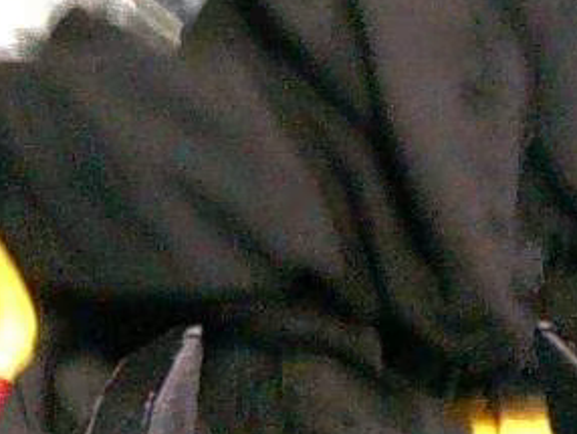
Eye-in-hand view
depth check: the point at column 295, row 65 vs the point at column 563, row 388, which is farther the point at column 295, row 65
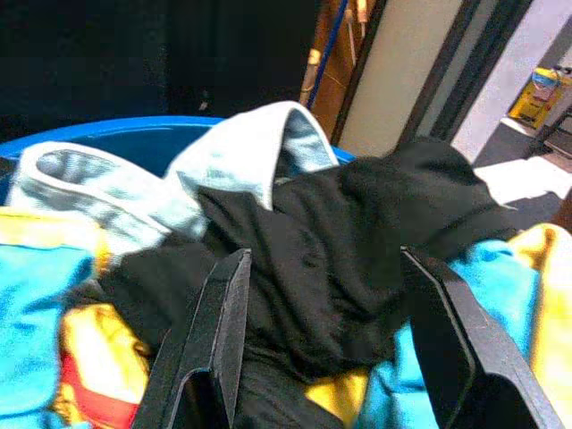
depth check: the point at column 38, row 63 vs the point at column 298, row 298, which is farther the point at column 38, row 63
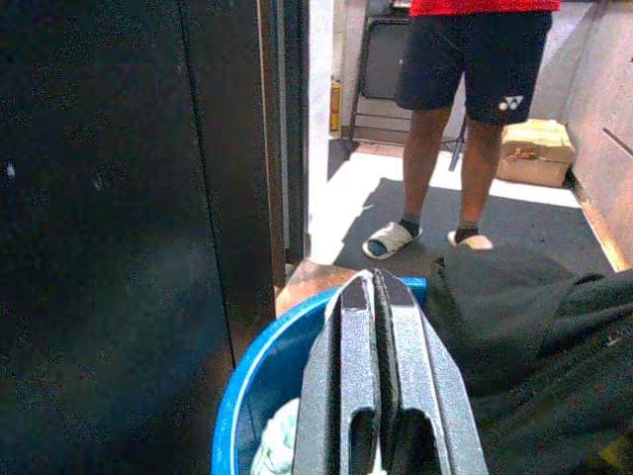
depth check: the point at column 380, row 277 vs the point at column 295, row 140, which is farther the point at column 295, row 140
